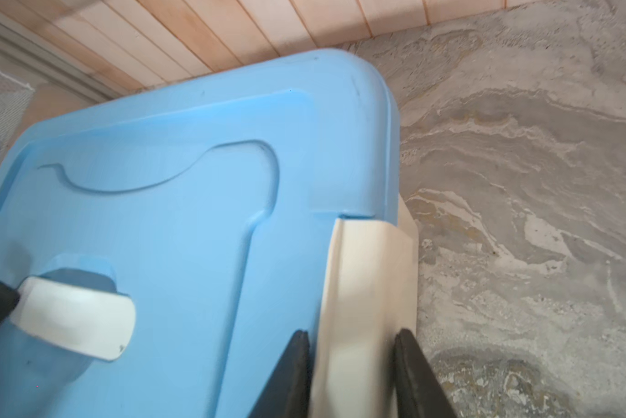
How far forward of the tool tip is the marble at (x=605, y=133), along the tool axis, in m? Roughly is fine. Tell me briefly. To be level with the marble at (x=605, y=133), the gripper must still advance 0.16m.
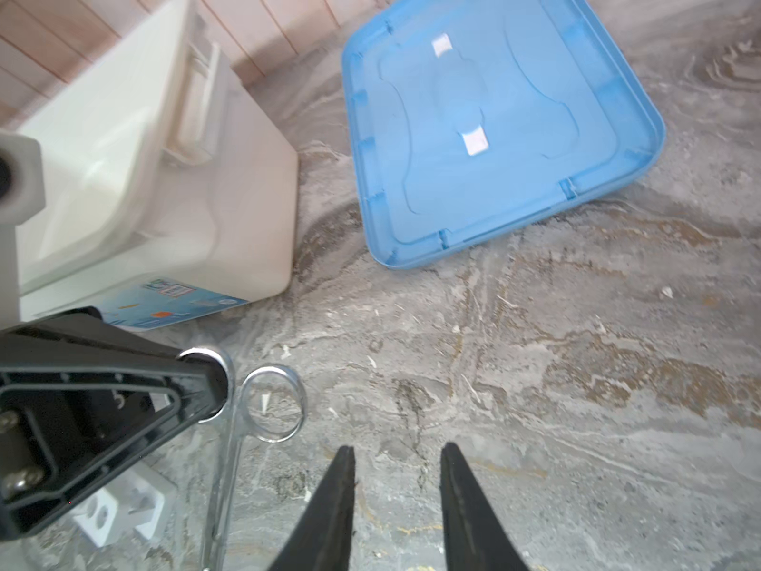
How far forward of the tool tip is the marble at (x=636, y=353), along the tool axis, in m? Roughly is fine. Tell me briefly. To be level with the marble at (x=636, y=353), the gripper must still advance 0.10m.
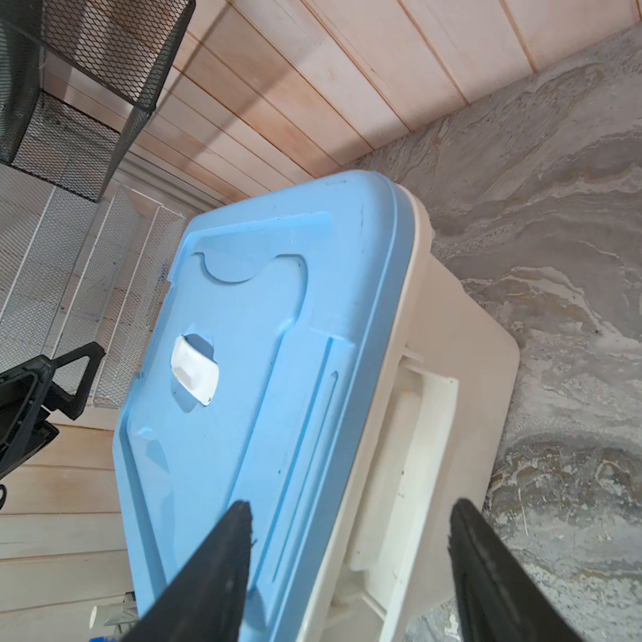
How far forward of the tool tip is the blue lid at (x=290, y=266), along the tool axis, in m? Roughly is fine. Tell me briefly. To be level with the blue lid at (x=290, y=266), the gripper must still advance 0.12m.
